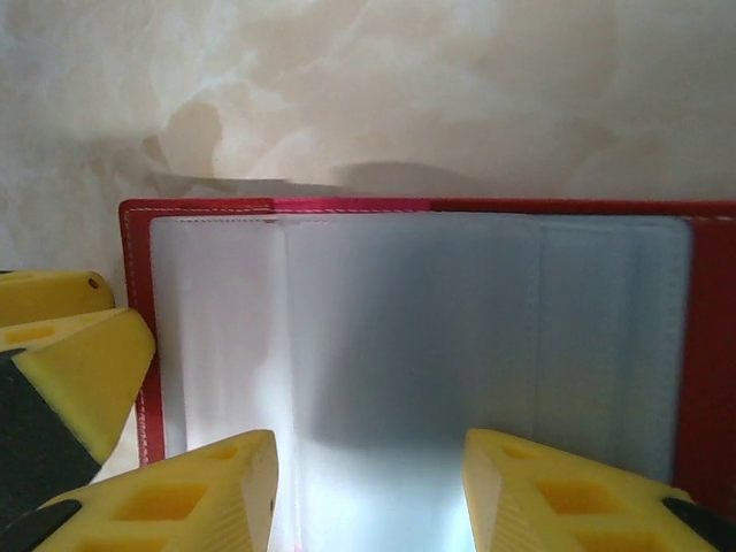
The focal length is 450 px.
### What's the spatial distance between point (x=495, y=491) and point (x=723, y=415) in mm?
38 millimeters

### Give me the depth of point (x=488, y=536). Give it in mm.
77 millimeters

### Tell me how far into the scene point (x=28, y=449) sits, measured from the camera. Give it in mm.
101 millimeters

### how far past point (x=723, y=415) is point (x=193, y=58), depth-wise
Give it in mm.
56 millimeters

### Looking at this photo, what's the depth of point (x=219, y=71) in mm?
122 millimeters

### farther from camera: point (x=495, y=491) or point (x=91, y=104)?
point (x=91, y=104)

